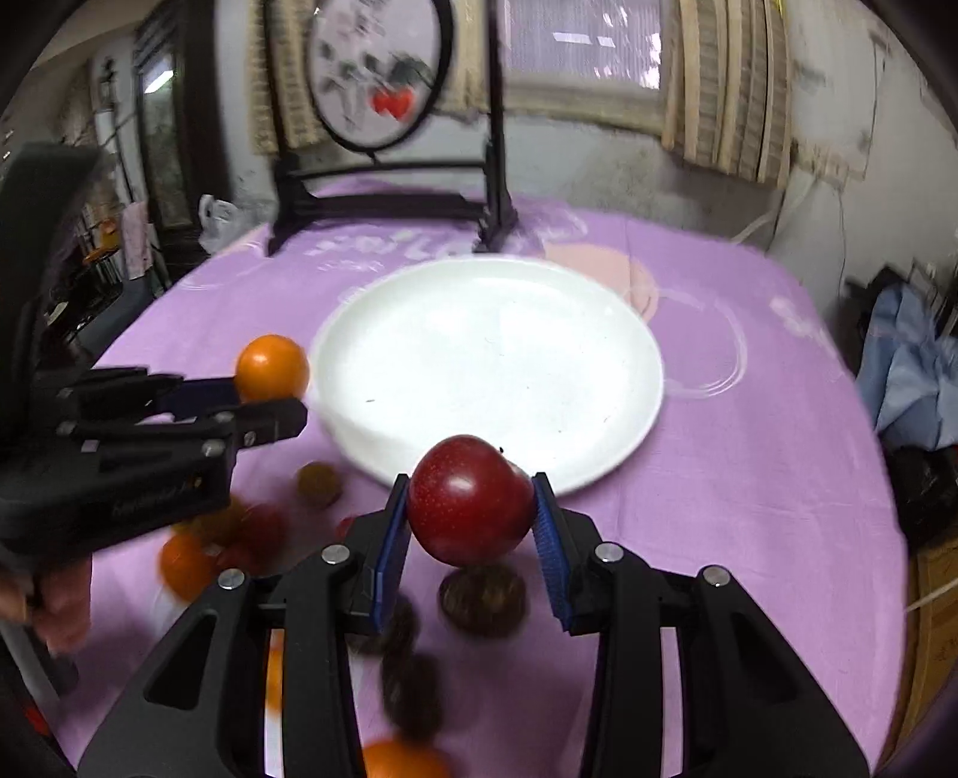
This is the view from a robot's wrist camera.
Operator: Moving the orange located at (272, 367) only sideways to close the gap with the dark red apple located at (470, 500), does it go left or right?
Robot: Right
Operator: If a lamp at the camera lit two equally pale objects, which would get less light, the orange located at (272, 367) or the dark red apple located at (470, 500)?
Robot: The orange
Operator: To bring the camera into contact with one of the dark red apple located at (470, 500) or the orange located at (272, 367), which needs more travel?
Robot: The orange
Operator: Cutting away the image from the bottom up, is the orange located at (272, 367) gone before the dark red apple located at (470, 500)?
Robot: No
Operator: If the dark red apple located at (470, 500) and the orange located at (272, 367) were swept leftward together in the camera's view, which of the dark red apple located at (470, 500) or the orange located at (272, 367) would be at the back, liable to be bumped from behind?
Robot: The dark red apple
